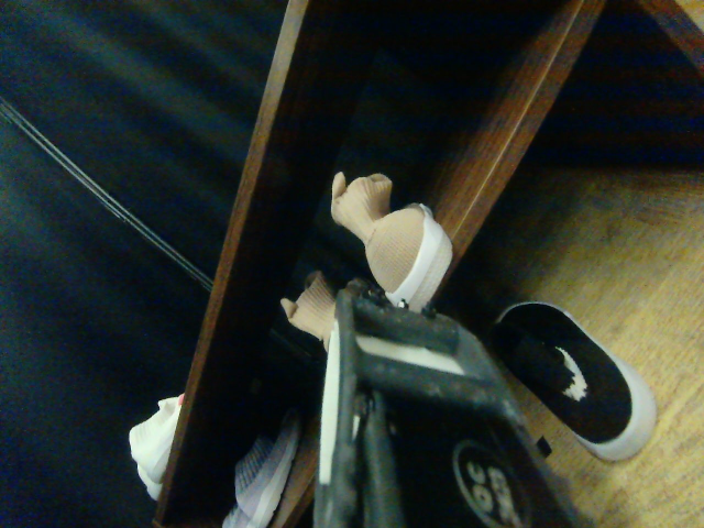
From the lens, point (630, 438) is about 155 millimeters away.
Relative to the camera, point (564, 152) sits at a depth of 285 millimeters.
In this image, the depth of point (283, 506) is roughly 308 millimeters.
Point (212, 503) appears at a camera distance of 354 millimeters.
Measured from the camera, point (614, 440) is 160 millimeters away.
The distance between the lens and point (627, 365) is 175 millimeters.
